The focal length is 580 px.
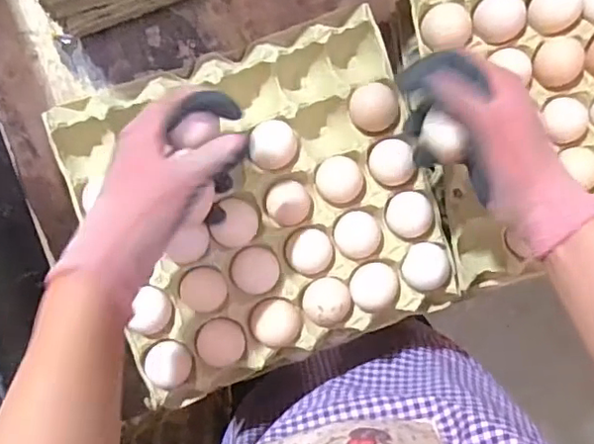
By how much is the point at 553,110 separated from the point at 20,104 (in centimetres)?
55.4

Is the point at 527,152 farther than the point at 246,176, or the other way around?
the point at 246,176

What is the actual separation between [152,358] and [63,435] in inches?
7.93

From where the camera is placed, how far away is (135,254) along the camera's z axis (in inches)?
13.75

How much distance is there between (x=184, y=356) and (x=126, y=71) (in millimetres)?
338

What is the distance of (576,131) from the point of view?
0.520 meters

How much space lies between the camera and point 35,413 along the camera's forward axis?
0.986ft

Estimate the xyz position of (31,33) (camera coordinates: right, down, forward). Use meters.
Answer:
(-0.291, -0.207, 0.636)

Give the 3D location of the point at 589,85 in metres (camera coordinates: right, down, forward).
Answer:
(0.268, -0.125, 0.525)

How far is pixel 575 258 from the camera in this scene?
358 mm

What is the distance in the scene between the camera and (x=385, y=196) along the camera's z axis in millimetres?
509

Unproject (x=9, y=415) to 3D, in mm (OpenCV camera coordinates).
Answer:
(-149, 100, 302)

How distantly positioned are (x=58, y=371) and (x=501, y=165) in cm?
28.9

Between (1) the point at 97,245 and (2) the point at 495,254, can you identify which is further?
(2) the point at 495,254

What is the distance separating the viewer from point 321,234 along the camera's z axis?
50.8cm

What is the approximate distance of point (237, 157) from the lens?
0.390 metres

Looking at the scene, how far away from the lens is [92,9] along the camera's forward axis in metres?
0.552

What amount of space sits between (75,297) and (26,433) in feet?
0.239

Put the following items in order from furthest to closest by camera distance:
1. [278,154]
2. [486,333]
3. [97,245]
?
1. [486,333]
2. [278,154]
3. [97,245]

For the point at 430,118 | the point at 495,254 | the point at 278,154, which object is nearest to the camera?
the point at 430,118

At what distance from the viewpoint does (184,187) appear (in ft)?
1.207

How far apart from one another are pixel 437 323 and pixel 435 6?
3.548 feet

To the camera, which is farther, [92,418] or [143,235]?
[143,235]
